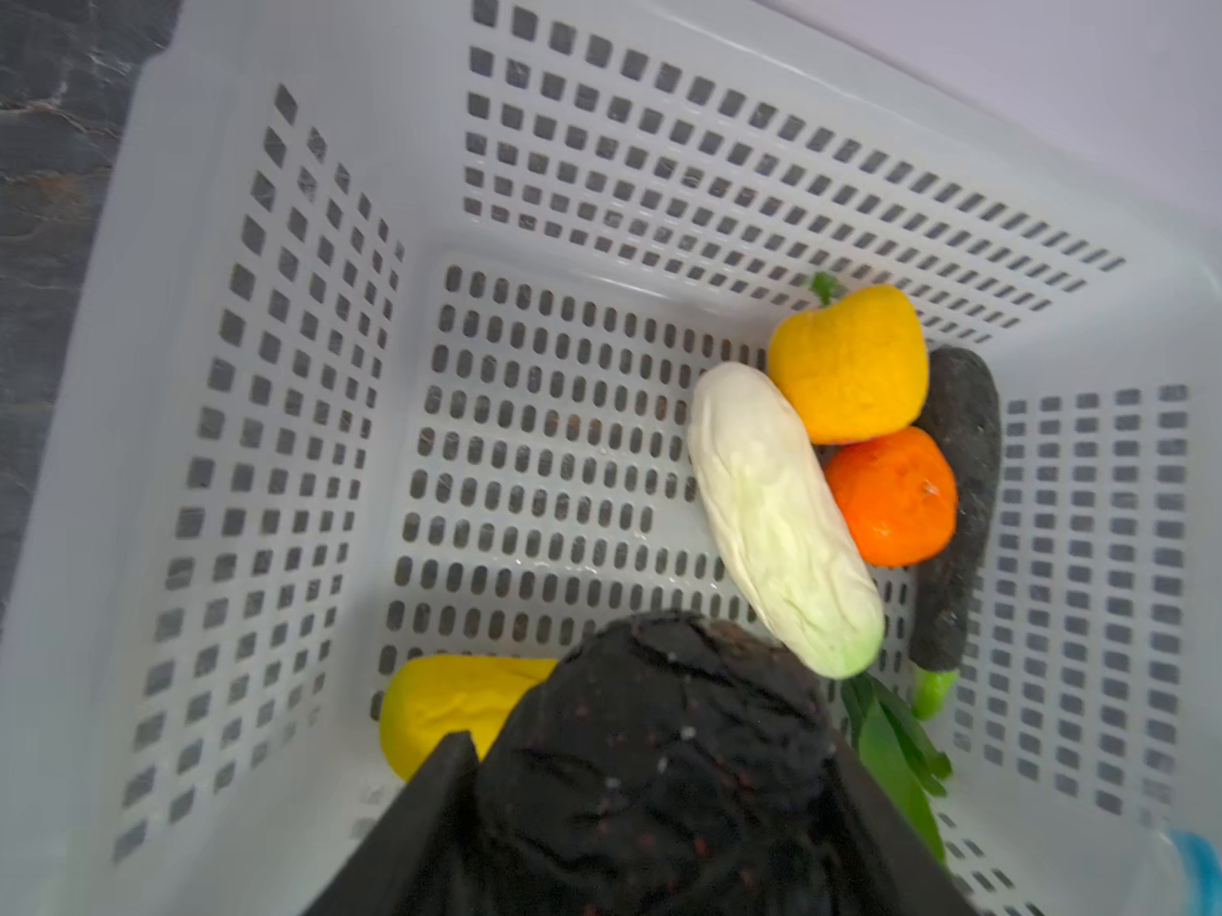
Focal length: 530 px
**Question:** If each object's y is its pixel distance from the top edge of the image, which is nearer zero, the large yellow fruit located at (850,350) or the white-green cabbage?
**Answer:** the large yellow fruit

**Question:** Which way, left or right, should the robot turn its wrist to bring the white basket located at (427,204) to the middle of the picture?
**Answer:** left

